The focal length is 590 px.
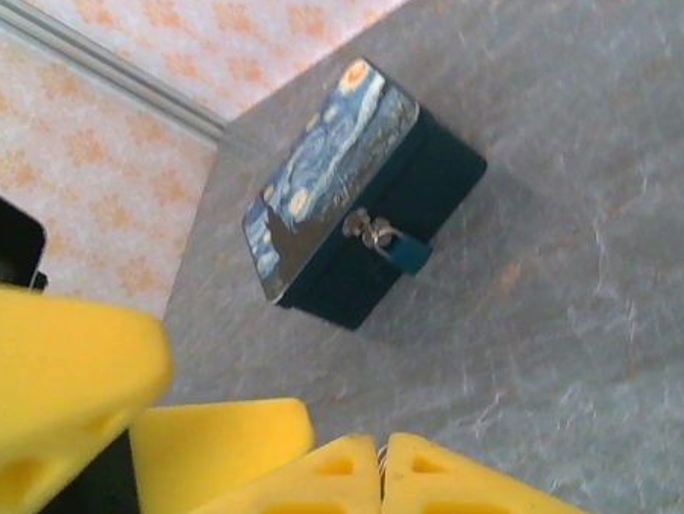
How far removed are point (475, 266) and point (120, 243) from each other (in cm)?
58.9

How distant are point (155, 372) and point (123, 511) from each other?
9.4 cm

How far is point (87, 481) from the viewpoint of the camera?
7.21 inches

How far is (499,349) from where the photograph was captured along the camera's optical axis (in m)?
0.345

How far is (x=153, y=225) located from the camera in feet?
2.831

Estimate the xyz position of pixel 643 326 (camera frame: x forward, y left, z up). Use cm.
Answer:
(28.1, -14.8, -3.4)

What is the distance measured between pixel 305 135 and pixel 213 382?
0.904 ft

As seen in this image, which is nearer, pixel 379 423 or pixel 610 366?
pixel 610 366

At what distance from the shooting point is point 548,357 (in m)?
0.317

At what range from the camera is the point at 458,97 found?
47.1cm

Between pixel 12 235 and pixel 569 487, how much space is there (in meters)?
0.259

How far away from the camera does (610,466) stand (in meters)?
0.269

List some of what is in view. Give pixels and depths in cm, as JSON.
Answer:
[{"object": "teal padlock", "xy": [405, 247], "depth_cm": 41.6}, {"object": "blue swirl-print box", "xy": [343, 182], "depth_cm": 40.8}]

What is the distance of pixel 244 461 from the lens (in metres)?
0.171

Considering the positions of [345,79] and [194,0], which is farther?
[194,0]

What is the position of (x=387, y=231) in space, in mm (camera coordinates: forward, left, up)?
(409, -32, 18)

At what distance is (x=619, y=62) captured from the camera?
35.5cm

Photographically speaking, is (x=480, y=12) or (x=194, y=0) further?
(x=194, y=0)
